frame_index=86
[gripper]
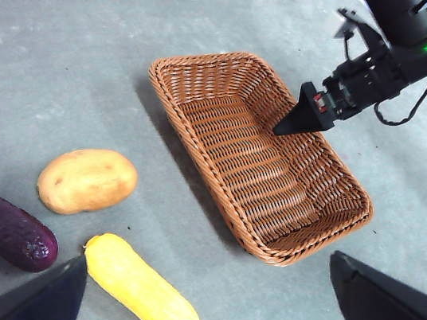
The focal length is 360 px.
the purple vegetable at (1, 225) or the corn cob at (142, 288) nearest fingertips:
the corn cob
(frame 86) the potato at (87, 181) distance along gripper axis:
21.2 cm
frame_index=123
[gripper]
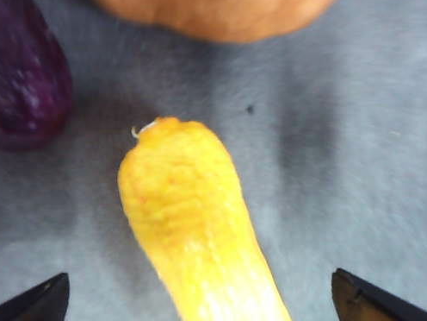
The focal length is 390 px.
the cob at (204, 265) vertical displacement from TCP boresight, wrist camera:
0.3 cm up
